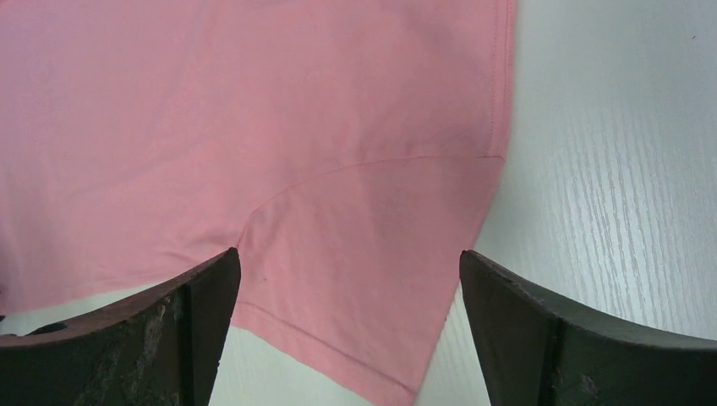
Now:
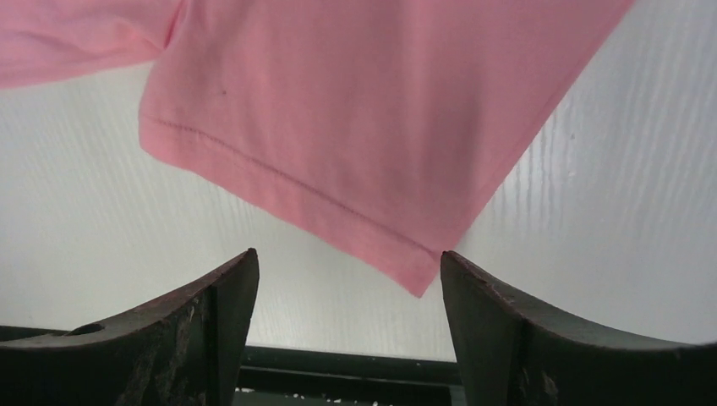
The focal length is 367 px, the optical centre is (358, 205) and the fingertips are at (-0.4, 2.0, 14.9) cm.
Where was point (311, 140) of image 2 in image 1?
[316, 307]
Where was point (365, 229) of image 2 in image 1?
[356, 369]
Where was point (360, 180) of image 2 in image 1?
[349, 332]
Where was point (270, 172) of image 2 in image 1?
[293, 329]
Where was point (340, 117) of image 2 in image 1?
[332, 291]
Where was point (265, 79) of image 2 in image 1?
[287, 270]
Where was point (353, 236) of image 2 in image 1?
[349, 374]
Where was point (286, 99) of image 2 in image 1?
[300, 281]
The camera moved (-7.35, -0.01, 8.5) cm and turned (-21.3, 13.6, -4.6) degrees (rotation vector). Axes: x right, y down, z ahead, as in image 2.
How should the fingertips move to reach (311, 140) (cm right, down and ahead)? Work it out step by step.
In image 1: (316, 307)
Lens distortion: small
Without the rotation = (316, 307) rotated by (21.3, -13.6, 4.6) degrees = (223, 162)
Parallax in x = 223 − 311 = -88 px
Pixels from centre = 223 − 358 = -135 px
Depth = (focal length × move right − pixels from centre × move ahead) ÷ parallax = (367 × (-7.35) − (-135) × 8.5) ÷ (-88) = (-2697.45 − (-1147.5)) ÷ (-88) = -1549.95 ÷ (-88) = 17.6 cm
Right of the camera = (x − centre x) × depth ÷ focal length = (311 − 358) × 17.6 ÷ 367 = -2.3 cm
Down from the camera = (y − centre y) × depth ÷ focal length = (140 − 205) × 17.6 ÷ 367 = -3.1 cm
From the fingertips = (right, down, depth) − fingertips = (-2.3, -3.1, 17.6) − (-0.4, 2.0, 14.9) = (-1.9, -5.1, 2.7) cm
Would the fingertips close on that exact spot? no
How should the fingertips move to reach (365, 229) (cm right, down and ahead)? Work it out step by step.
In image 1: (356, 369)
Lens distortion: small
Without the rotation = (356, 369) rotated by (21.3, -13.6, 4.6) degrees = (263, 221)
Parallax in x = 263 − 365 = -102 px
Pixels from centre = 263 − 358 = -95 px
Depth = (focal length × move right − pixels from centre × move ahead) ÷ parallax = (367 × (-7.35) − (-95) × 8.5) ÷ (-102) = (-2697.45 − (-807.5)) ÷ (-102) = -1889.95 ÷ (-102) = 18.5 cm
Right of the camera = (x − centre x) × depth ÷ focal length = (365 − 358) × 18.5 ÷ 367 = 0.4 cm
Down from the camera = (y − centre y) × depth ÷ focal length = (229 − 205) × 18.5 ÷ 367 = 1.2 cm
From the fingertips = (right, down, depth) − fingertips = (0.4, 1.2, 18.5) − (-0.4, 2.0, 14.9) = (0.8, -0.8, 3.6) cm
Would the fingertips close on that exact spot? no
